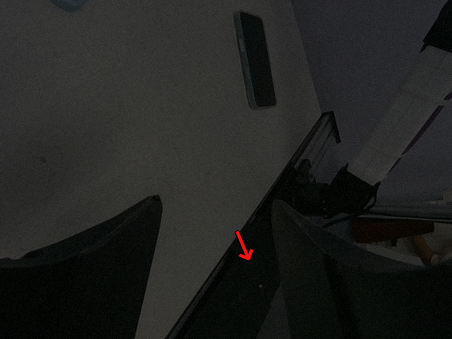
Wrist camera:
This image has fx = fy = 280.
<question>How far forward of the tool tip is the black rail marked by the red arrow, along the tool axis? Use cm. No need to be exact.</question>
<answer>8</answer>
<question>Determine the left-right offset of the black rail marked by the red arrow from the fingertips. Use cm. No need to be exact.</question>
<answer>4 to the right</answer>
